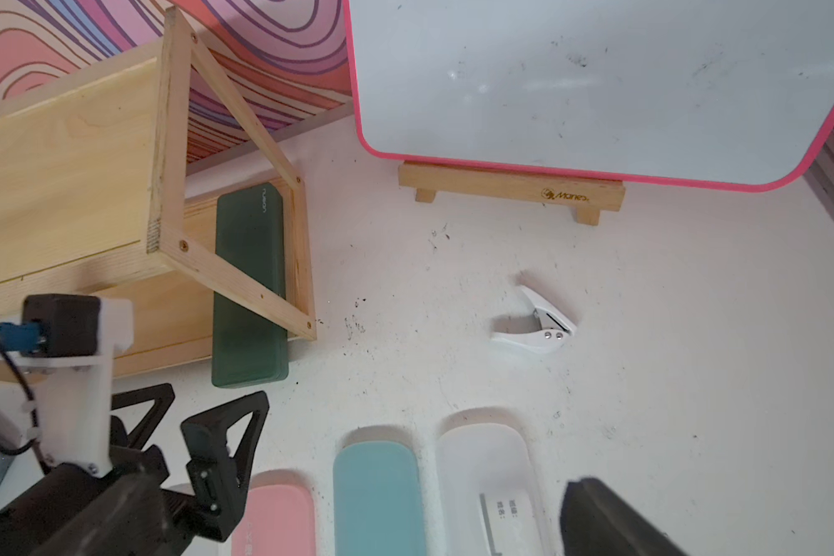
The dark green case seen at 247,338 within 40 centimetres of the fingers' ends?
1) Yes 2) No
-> 1
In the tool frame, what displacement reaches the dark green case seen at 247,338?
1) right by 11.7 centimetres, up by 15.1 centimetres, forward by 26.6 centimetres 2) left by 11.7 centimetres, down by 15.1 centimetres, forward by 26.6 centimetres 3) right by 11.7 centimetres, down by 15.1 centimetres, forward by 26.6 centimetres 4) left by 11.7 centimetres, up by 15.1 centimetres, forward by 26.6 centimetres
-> 2
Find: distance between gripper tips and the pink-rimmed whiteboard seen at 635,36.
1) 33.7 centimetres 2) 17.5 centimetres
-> 1
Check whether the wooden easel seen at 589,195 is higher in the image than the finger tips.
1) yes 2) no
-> 1
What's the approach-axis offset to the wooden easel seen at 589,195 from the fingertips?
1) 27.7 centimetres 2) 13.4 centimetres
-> 1
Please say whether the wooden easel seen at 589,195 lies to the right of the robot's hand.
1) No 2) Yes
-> 2
